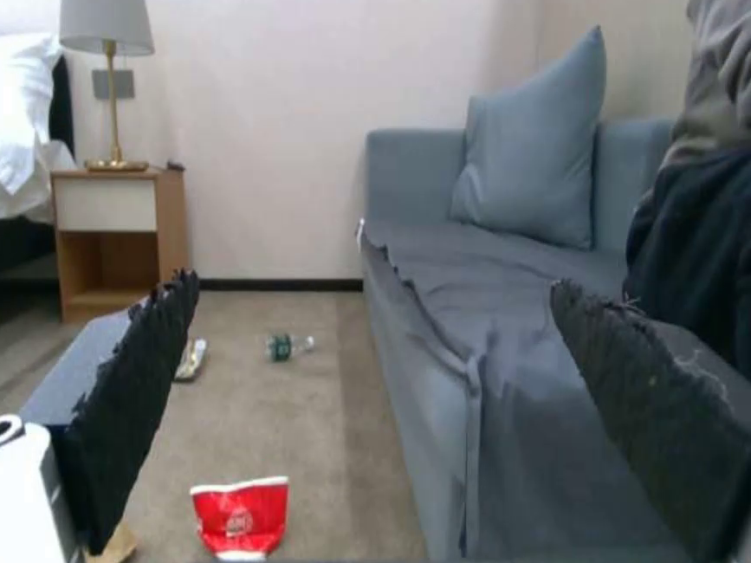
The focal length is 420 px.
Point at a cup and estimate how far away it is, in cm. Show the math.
Pixel: (241, 516)
Endpoints: (197, 526), (287, 516)
Apparent size = sqrt((287 - 197)**2 + (526 - 516)**2) = 91 px
True size ~ 15.3 cm
Distance from the camera = focal length * true size / apparent size = 420 * 15.3 / 91 = 70.6 cm
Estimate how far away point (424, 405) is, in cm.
63.3
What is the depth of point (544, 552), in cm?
53.5
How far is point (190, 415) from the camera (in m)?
1.100
